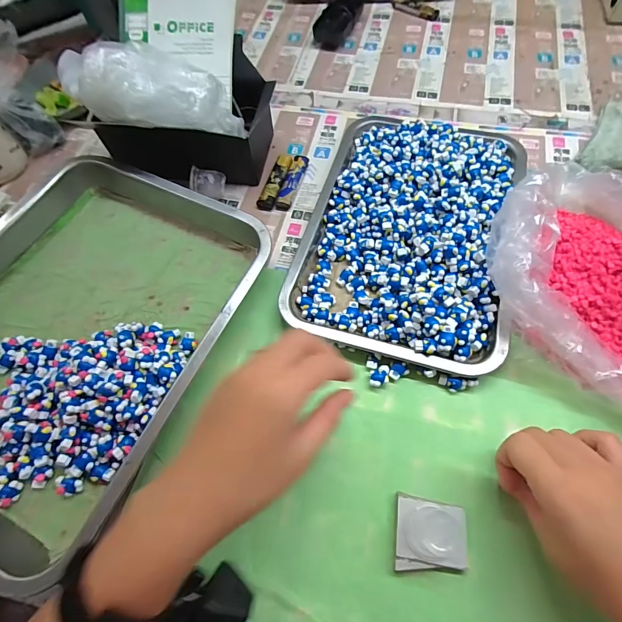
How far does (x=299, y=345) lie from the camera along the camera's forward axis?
0.762ft

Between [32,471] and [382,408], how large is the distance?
0.986 feet

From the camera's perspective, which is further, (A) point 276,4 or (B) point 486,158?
(A) point 276,4

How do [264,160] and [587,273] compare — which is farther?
[264,160]

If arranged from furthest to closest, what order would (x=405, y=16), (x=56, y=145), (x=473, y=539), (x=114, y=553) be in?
1. (x=405, y=16)
2. (x=56, y=145)
3. (x=473, y=539)
4. (x=114, y=553)

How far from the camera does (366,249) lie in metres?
0.385

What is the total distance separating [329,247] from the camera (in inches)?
15.45

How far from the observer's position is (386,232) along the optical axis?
38.8cm

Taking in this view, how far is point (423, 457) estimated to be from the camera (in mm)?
301

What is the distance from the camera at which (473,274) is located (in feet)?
1.146

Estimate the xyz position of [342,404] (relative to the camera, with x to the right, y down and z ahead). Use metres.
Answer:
(0.021, 0.063, 0.250)

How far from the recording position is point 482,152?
0.419 m

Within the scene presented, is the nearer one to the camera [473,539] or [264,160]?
[473,539]

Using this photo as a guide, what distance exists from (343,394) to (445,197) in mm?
244

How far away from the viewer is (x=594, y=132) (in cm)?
45.4

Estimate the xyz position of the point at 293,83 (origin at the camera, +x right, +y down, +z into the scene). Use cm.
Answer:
(-2.6, -33.4, 54.3)

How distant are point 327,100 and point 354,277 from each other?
0.990ft

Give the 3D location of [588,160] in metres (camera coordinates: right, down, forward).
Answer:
(0.318, -0.173, 0.423)

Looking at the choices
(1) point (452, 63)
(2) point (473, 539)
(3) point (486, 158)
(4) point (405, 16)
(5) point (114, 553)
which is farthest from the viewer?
(4) point (405, 16)

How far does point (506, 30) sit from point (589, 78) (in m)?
0.152

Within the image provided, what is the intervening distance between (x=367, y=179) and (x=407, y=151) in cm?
5.7

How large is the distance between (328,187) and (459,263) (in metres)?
0.170

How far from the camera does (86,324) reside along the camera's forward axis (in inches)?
14.73
